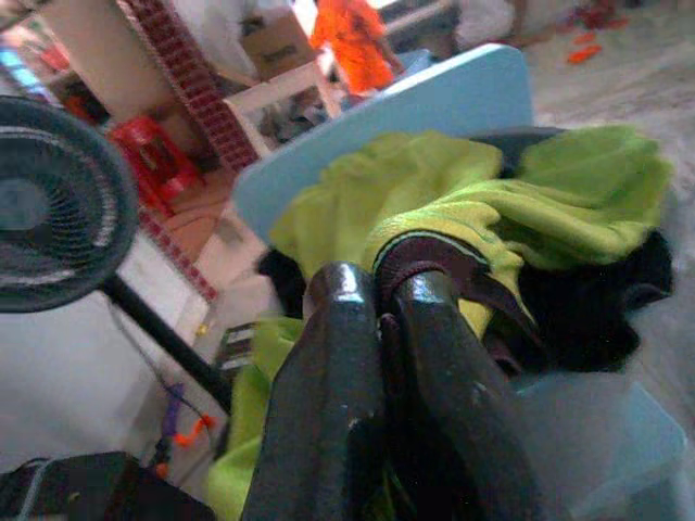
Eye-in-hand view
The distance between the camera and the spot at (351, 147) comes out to 50.4 cm.
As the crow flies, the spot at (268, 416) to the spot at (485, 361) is 3.3 cm.
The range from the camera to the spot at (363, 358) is 6.4 cm.
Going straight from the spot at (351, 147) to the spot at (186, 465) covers 87.3 cm.
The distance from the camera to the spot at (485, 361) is 6.5 cm.
